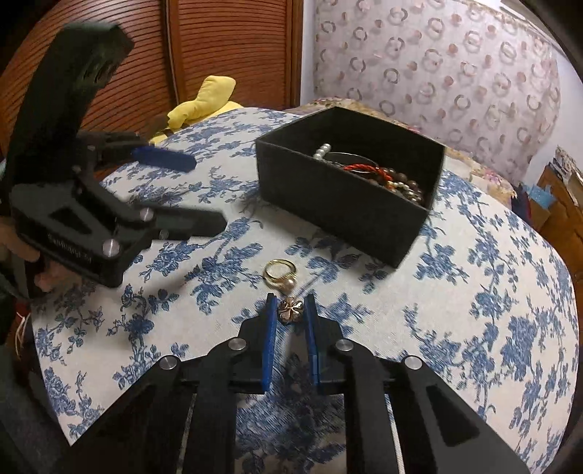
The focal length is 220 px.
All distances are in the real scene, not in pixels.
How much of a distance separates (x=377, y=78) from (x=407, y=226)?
2.085 m

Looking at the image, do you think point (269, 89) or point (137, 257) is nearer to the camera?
point (137, 257)

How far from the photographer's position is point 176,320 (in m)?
0.122

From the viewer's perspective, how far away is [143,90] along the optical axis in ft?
1.733

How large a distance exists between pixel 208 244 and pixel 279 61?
1.265 meters

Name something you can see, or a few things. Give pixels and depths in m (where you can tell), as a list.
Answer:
- pearl strand (322, 150)
- small flower-shaped charm (290, 310): 0.124 m
- red cord bracelet (364, 168)
- gold pearl ring (279, 274)
- black box (349, 204): 0.134 m

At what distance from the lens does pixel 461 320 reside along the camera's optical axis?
11.7cm

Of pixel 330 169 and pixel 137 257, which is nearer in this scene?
pixel 330 169

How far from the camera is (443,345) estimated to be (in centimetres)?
10.8

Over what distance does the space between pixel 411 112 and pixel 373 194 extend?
203.0 cm

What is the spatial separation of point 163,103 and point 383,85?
5.774ft

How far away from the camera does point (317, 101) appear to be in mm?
1153

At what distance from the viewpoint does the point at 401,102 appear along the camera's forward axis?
1474 mm

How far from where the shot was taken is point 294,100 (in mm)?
1211

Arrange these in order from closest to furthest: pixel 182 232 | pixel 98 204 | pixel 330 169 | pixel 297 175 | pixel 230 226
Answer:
1. pixel 98 204
2. pixel 182 232
3. pixel 330 169
4. pixel 297 175
5. pixel 230 226

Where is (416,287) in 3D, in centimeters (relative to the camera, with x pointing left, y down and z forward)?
(-8.7, 2.8, 13.6)

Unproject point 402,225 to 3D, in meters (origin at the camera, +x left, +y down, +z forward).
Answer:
(-0.064, -0.012, 0.118)

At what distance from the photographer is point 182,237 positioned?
4.03 inches
